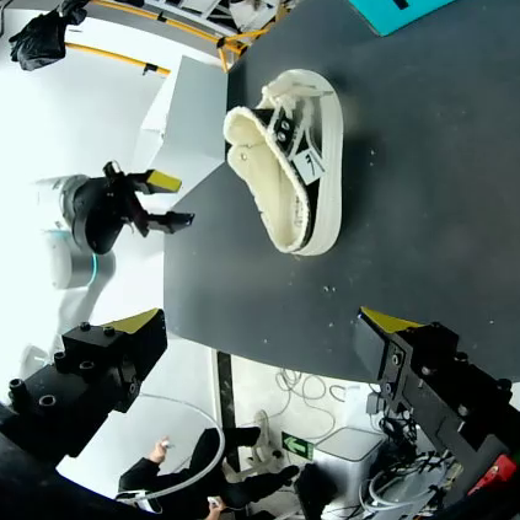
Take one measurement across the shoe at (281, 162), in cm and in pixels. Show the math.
True span ~ 13.5 cm
Edges: (228, 162), (341, 162)
Apparent span = 341 - 228 = 113 px
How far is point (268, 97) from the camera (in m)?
0.293
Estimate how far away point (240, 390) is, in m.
1.559
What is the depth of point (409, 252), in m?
0.217
